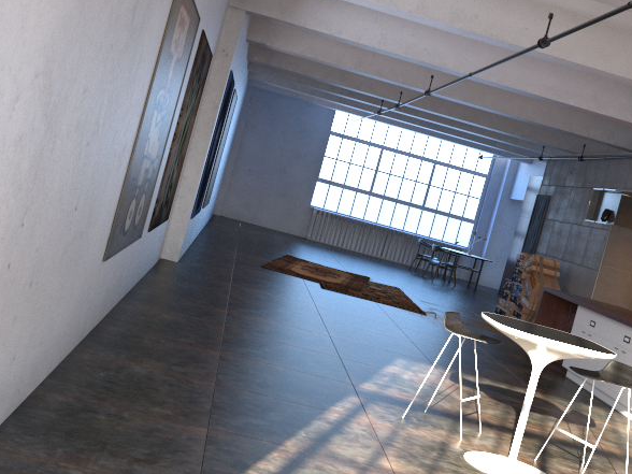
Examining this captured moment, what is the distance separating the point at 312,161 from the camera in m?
25.8

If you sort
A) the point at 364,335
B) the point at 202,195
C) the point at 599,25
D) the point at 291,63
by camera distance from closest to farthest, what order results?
1. the point at 599,25
2. the point at 364,335
3. the point at 202,195
4. the point at 291,63

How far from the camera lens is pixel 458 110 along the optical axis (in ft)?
60.9

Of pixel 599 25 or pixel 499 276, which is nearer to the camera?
pixel 599 25

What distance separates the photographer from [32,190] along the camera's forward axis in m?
3.89

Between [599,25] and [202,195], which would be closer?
[599,25]

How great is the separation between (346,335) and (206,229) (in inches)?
387

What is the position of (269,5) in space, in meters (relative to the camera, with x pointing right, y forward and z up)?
(-0.62, 12.55, 3.06)

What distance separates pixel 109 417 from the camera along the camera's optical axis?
5.18m

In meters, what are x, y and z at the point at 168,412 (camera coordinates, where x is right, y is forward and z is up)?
(-0.85, 5.57, -1.01)

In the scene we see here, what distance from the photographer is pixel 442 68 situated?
1284 centimetres

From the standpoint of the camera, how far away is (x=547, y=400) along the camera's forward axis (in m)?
9.57

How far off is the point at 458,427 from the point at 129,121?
3325 mm

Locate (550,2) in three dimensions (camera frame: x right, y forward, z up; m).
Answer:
(2.45, 9.77, 2.45)

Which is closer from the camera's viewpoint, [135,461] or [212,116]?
[135,461]

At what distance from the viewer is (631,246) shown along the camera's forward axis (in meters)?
15.6

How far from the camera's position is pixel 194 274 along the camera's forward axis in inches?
472

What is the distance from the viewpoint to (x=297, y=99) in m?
25.7

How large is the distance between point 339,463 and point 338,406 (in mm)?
1408

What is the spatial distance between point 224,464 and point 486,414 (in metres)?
3.67

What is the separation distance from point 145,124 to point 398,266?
18.1m

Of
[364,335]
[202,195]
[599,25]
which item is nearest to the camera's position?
[599,25]

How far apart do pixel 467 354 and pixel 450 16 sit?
4.04m
